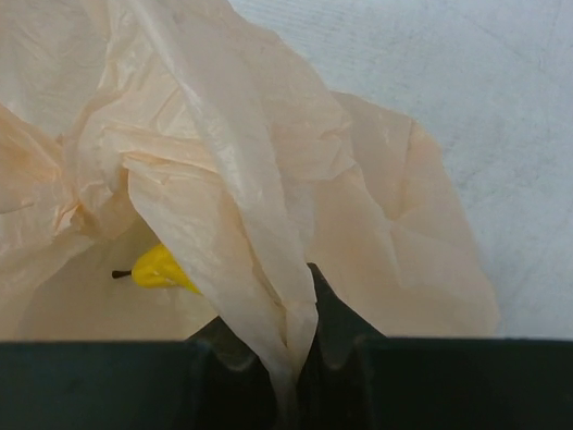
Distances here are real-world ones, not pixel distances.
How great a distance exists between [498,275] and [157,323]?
0.199 metres

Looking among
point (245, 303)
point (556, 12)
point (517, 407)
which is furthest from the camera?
point (556, 12)

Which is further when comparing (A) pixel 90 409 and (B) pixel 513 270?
(B) pixel 513 270

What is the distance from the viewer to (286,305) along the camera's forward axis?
0.308 ft

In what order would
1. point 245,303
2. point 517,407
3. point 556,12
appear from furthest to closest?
point 556,12 → point 245,303 → point 517,407

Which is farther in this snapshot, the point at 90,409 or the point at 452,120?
the point at 452,120

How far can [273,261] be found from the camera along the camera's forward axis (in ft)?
0.318

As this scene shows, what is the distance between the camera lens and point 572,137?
0.769 feet

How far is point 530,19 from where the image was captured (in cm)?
23.5

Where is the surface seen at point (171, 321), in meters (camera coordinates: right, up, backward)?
(-0.069, -0.064, -0.256)

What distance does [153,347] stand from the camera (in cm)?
3.3

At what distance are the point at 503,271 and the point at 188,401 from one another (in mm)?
243

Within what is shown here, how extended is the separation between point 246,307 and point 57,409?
0.211 ft

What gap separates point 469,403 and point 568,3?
28.2 centimetres

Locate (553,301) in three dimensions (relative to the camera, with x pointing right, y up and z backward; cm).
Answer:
(15.1, -4.8, -23.7)

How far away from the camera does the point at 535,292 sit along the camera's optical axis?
238mm

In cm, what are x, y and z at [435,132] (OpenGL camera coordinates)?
(8.5, 4.7, -24.2)

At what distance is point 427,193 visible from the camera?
0.241m

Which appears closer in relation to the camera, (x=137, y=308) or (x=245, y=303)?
(x=245, y=303)

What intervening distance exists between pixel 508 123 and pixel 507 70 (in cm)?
3.0

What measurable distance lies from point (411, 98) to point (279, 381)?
0.200 m

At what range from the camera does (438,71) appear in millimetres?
241

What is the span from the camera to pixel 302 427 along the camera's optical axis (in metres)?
0.089
